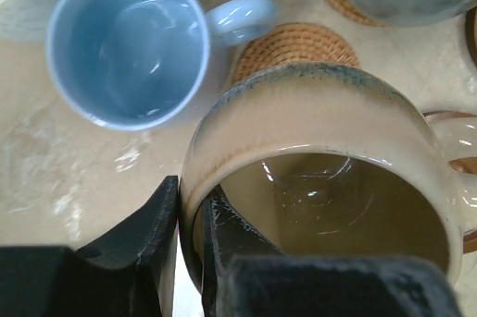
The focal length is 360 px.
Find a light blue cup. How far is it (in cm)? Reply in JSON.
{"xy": [138, 57], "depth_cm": 27.6}
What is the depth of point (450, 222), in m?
0.101
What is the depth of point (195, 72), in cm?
27.4
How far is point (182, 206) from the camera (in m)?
0.117
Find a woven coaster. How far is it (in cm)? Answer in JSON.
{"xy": [294, 42], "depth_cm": 27.1}
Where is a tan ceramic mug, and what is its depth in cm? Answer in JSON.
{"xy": [315, 148], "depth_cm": 9.9}
